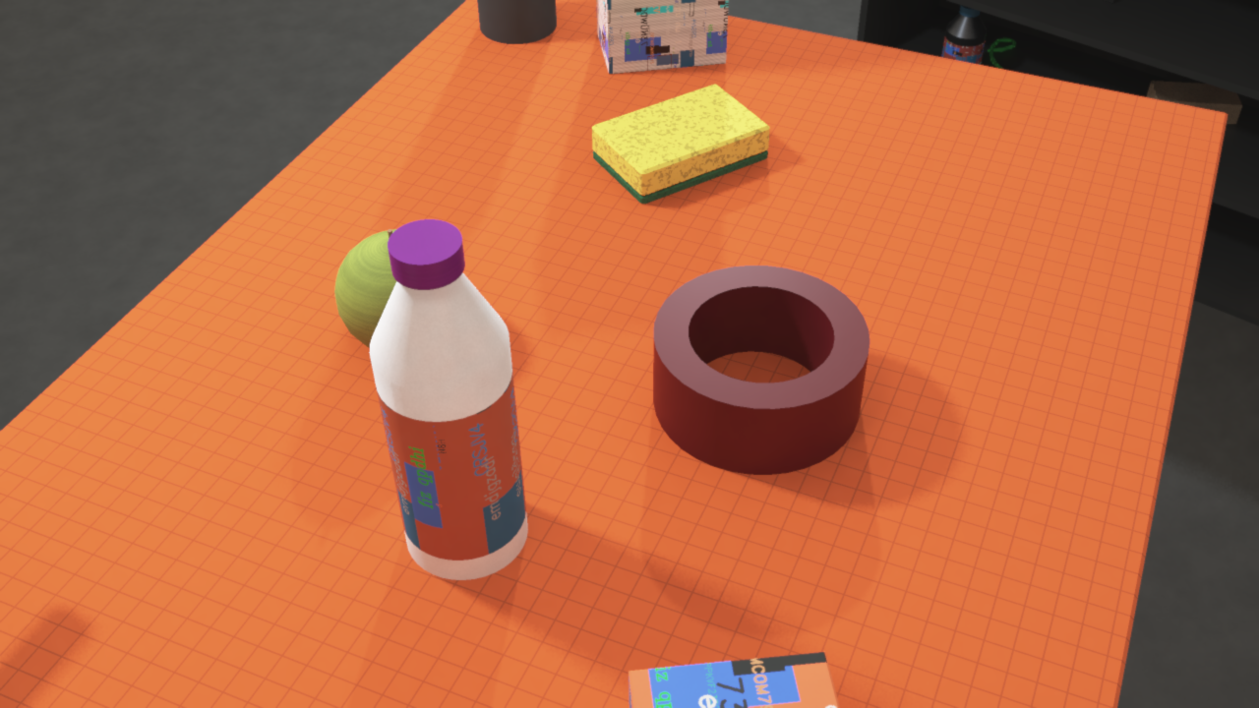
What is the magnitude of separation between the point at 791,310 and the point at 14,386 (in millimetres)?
1508

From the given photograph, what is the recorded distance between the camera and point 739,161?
2.886 feet

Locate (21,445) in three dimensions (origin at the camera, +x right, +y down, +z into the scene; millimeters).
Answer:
(-323, 49, 703)

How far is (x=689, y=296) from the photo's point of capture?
713mm

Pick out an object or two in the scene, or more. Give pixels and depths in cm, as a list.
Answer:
- sponge (680, 143): 86.1 cm

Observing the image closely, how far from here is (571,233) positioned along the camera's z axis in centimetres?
83.4

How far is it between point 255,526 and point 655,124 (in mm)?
381

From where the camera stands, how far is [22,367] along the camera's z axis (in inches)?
75.28

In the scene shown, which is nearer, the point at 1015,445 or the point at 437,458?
the point at 437,458

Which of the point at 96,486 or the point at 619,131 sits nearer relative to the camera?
the point at 96,486

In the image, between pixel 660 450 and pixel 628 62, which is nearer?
pixel 660 450

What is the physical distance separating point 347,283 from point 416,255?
0.200 metres

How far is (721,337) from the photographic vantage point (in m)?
0.738

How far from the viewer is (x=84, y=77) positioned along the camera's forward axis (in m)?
2.506

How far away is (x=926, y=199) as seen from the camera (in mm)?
857

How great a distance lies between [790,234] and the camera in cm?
83.1

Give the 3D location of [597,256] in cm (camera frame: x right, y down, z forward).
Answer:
(-2.0, -6.0, 81.7)

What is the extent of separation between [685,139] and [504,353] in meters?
0.343
